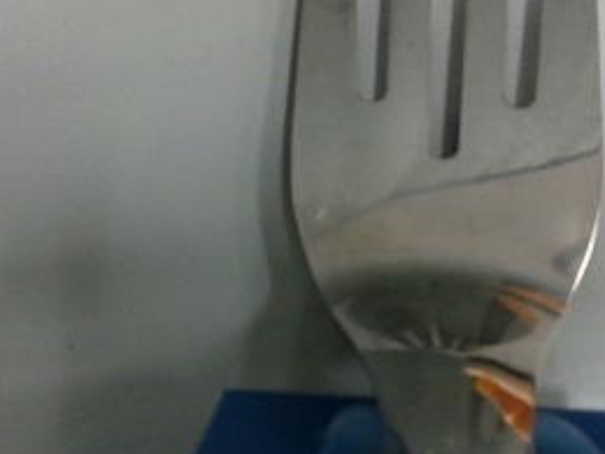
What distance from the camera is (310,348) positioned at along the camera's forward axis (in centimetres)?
9.5

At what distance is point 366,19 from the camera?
0.327ft

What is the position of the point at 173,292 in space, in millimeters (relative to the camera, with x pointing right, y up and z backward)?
(-18, -9, -98)

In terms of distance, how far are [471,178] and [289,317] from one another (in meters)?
0.030

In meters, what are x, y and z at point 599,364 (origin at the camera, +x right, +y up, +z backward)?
(0.040, -0.018, -0.094)

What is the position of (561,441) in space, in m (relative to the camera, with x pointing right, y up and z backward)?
(0.023, -0.019, -0.063)

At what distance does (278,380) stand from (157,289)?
0.021 metres

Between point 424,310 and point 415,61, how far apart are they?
0.034 m

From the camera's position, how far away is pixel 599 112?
91 millimetres

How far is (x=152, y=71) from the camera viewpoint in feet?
0.343

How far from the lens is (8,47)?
10.8 cm

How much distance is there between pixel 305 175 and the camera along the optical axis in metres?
0.093

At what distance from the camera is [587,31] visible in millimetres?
94

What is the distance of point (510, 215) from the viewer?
89 mm

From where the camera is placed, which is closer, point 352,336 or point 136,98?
point 352,336

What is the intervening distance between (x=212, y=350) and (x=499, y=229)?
0.134ft

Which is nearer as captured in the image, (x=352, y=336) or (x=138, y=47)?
(x=352, y=336)

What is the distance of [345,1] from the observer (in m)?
0.099

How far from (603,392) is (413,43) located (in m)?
0.053

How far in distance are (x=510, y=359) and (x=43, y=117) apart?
2.85 inches
